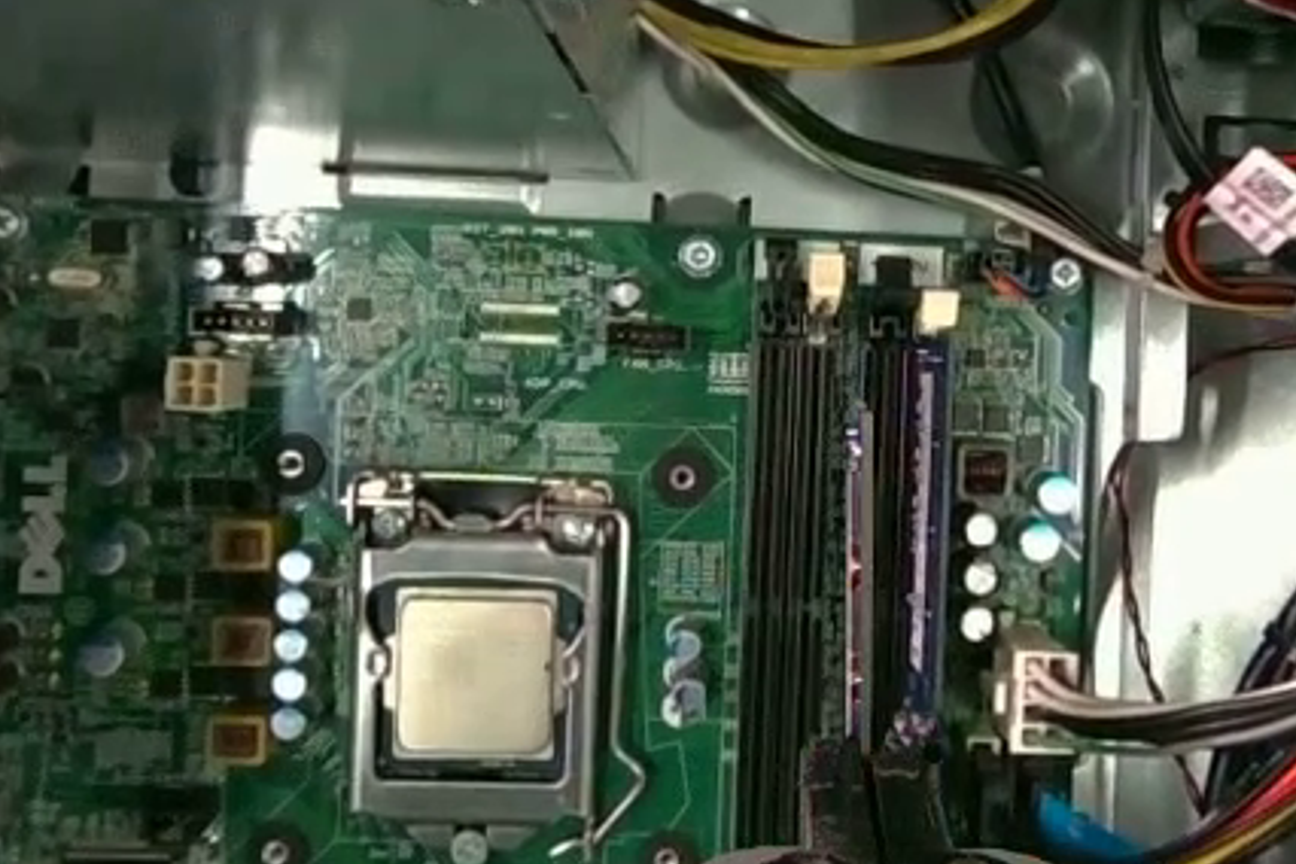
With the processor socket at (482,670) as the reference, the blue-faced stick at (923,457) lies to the right in the picture.
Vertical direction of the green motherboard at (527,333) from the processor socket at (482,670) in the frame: up
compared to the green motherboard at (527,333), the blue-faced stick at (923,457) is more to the right in this shot.
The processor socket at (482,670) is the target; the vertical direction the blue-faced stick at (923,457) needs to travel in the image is down.
